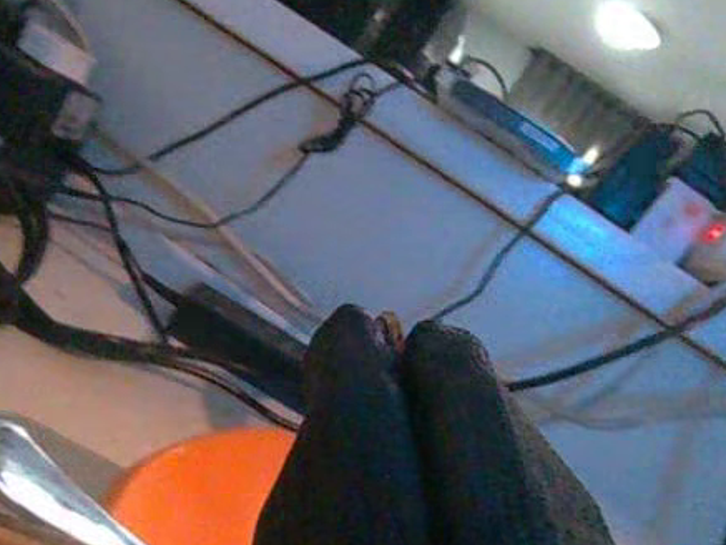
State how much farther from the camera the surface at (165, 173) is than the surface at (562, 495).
roughly 17.9 inches

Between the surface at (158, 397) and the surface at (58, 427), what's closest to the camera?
the surface at (58, 427)

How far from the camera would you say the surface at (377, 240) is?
roughly 19.8 inches

